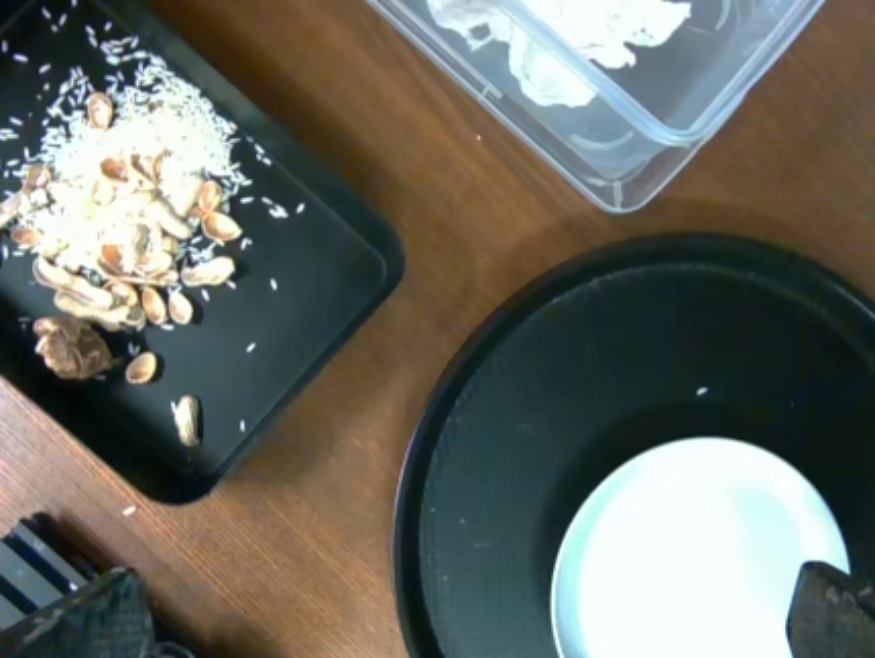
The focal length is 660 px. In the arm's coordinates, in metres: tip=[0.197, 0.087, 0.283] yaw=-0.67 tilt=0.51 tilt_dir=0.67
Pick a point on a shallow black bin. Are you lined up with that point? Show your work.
Shallow black bin: at (688, 335)
Spot straight below the gripper: (407, 447)
Gap right in the picture ≈ 0.172 m
Gap up in the picture ≈ 0.068 m
Picture right, in the arm's axes = (cos(yaw), sin(yaw)) = (cos(-0.67), sin(-0.67)) = (0.784, -0.621)
Picture up, in the arm's axes = (-sin(yaw), cos(yaw)) = (0.621, 0.784)
Move = gap right × picture right + gap up × picture up = 0.172 × (0.784, -0.621) + 0.068 × (0.621, 0.784) = (0.177, -0.053) m
New position = tip + move = (0.197, 0.087) + (0.177, -0.053) = (0.374, 0.034) m
Length of the move = √(0.177² + (-0.053)²) = 0.185 m
Lined up (within 0.02 m)? 0.185 ≥ 0.02, so no
